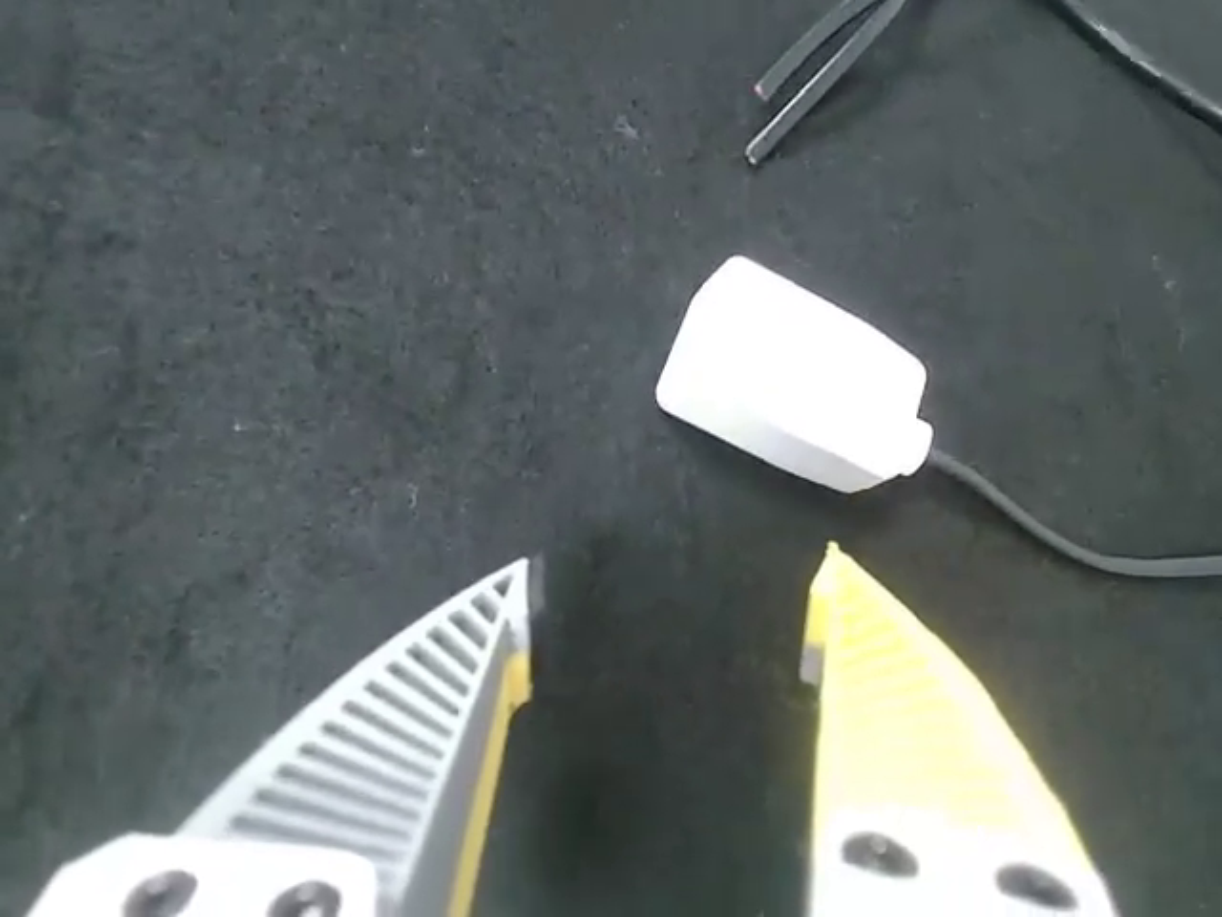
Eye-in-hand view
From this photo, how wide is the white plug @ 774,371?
About 1.3 inches across.

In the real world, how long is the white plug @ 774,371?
I make the white plug @ 774,371 about 2.2 inches.

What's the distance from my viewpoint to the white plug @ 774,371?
The camera is 6.5 inches from the white plug @ 774,371.

